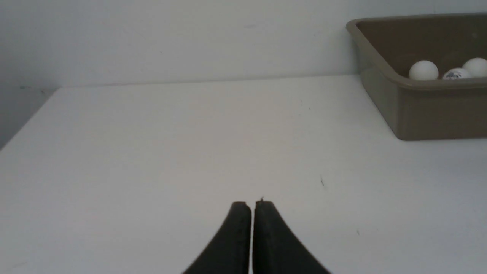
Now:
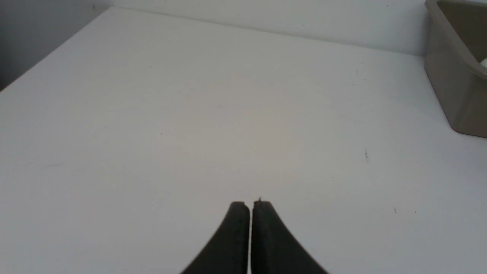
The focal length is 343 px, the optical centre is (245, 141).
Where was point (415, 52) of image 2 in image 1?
[351, 72]
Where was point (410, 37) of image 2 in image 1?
[343, 59]
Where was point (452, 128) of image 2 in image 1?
[396, 137]
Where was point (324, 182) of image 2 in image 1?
[285, 217]
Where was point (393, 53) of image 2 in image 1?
[331, 76]
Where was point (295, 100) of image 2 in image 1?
[246, 142]
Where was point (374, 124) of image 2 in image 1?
[324, 148]
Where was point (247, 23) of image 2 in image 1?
[191, 76]
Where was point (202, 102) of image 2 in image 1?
[157, 164]
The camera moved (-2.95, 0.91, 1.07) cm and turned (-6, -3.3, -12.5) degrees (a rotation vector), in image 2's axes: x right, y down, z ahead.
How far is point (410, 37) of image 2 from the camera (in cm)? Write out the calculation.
Match in image 1: (343, 59)
Lens distortion: small
Corrected for the turn = (343, 59) rotated by (6, 3.3, 12.5) degrees = (388, 45)
Disparity in x = 388 - 410 = -22 px
Pixels from centre = 388 - 245 = 143 px
Depth = (focal length * move right - pixels from centre * move ahead) / disparity = (343 * (-2.95) - 143 * 1.07) / (-22) = (-1011.85 - 153.01) / (-22) = -1164.86 / (-22) = 52.9 cm
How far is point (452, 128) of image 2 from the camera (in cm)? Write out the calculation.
Match in image 1: (396, 137)
Lens distortion: small
Corrected for the turn = (396, 137) rotated by (6, 3.3, 12.5) degrees = (422, 137)
Disparity in x = 422 - 452 = -30 px
Pixels from centre = 422 - 245 = 177 px
Depth = (focal length * move right - pixels from centre * move ahead) / disparity = (343 * (-2.95) - 177 * 1.07) / (-30) = (-1011.85 - 189.39) / (-30) = -1201.24 / (-30) = 40.0 cm
